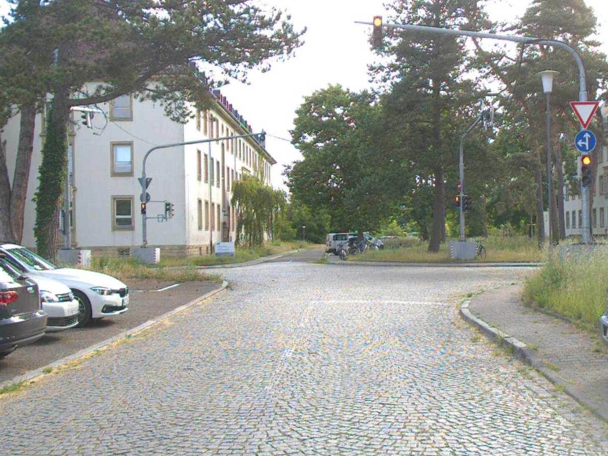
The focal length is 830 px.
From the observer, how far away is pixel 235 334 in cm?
1366

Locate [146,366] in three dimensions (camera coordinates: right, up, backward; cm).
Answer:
(-196, -165, -1051)

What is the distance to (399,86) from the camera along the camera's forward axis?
49.5 meters

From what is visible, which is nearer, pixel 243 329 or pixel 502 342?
pixel 502 342

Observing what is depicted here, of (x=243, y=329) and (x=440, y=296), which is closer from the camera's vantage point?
(x=243, y=329)

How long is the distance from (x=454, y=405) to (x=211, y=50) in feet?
68.4

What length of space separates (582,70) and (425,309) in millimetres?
29255

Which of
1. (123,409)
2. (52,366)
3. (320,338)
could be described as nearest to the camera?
(123,409)

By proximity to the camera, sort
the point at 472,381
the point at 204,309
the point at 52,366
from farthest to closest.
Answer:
the point at 204,309
the point at 52,366
the point at 472,381

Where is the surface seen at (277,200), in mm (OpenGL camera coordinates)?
(-2344, 2343, -75286)

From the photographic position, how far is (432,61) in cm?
4713

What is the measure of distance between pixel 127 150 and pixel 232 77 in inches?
1232

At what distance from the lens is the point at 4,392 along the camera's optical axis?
931 centimetres

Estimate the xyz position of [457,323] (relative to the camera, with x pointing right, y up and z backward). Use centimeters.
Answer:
(281, -166, -1497)

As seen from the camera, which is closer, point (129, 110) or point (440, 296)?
point (440, 296)

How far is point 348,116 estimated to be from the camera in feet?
215

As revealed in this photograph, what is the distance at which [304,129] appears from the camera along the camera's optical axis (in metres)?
64.0

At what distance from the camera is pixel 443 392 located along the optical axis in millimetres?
8074

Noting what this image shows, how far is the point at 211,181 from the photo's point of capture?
68298mm

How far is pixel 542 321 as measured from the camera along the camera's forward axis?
44.5 ft

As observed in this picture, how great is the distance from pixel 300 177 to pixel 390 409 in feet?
192

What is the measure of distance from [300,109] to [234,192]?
437 inches

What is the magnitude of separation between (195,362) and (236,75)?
19970 mm
